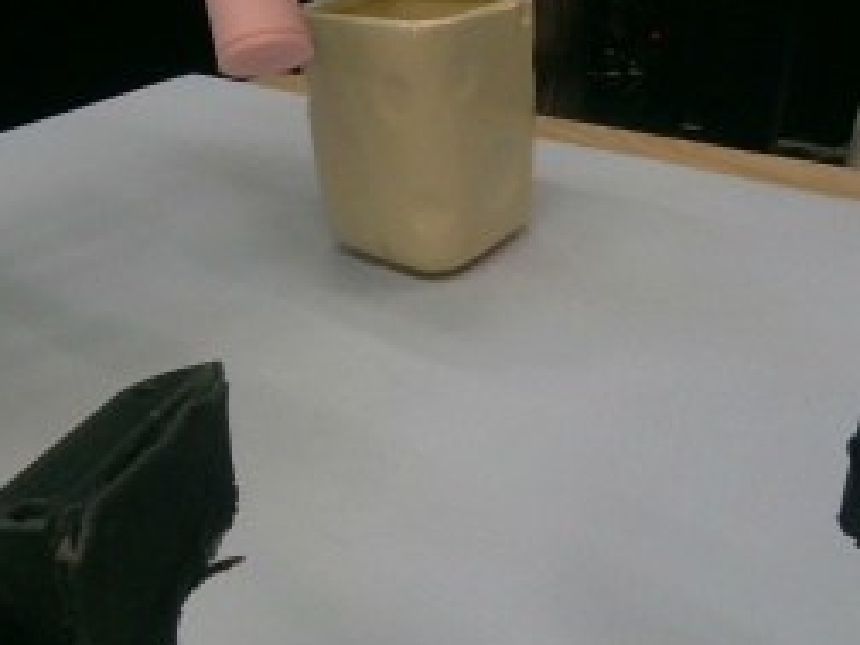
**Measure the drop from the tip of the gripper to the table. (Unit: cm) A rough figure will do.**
10 centimetres

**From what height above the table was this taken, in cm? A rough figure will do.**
17 centimetres

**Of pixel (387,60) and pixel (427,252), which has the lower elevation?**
pixel (427,252)

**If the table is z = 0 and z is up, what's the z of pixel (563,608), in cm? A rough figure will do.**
0 centimetres

